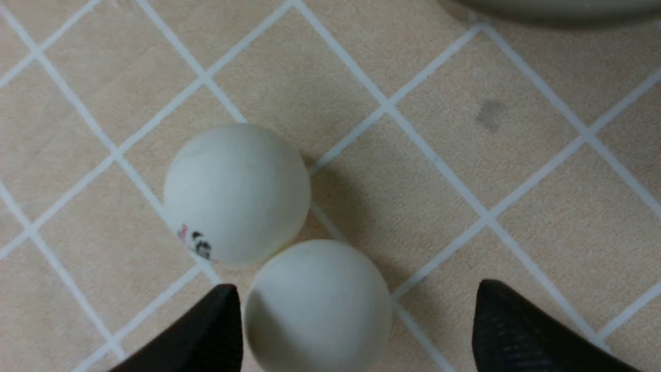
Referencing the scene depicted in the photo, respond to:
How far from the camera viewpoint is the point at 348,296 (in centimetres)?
11.5

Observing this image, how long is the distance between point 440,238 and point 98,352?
0.118 meters

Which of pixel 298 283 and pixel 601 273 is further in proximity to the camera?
pixel 601 273

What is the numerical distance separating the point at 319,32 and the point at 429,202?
6.7cm

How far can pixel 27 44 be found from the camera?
0.164m

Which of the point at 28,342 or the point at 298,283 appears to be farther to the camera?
the point at 28,342

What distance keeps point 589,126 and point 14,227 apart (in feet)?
0.629

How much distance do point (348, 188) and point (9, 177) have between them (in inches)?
4.60

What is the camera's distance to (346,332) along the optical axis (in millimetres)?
112

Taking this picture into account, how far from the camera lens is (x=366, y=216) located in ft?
0.493

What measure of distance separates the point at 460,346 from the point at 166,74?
0.131 m

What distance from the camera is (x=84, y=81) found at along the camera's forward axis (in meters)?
0.161

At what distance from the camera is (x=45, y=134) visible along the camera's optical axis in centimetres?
16.1

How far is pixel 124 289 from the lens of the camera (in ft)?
0.509

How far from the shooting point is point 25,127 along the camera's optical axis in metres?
0.162

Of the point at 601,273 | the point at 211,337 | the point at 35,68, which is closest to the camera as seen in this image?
the point at 211,337

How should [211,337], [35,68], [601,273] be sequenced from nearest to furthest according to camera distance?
[211,337] → [601,273] → [35,68]

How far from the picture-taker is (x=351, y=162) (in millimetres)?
152

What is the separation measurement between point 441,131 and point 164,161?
3.62 inches

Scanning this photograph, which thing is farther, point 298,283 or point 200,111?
point 200,111

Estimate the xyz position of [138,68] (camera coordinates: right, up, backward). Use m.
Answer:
(-0.069, 0.043, -0.160)

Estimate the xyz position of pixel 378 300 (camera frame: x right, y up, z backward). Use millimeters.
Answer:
(10, -27, -119)

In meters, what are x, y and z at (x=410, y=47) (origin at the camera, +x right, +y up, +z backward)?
(0.023, 0.048, -0.153)
